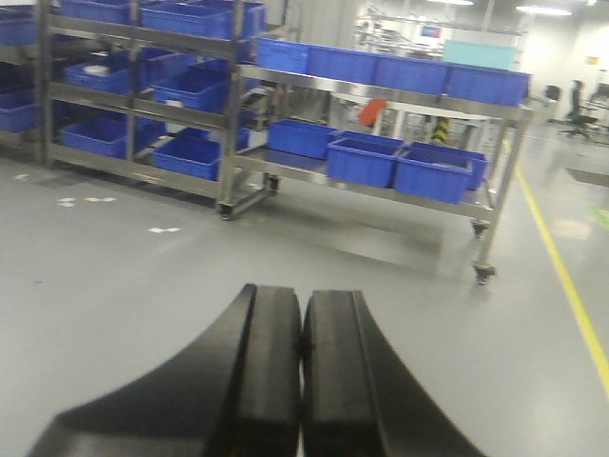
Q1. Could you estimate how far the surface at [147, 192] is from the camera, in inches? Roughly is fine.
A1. 112

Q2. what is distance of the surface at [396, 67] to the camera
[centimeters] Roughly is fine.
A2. 222

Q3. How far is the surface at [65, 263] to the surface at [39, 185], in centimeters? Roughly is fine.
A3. 97

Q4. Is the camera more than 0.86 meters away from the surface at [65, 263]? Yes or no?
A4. Yes.

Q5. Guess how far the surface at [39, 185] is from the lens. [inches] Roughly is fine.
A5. 108

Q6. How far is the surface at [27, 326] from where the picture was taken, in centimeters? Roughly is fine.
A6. 159

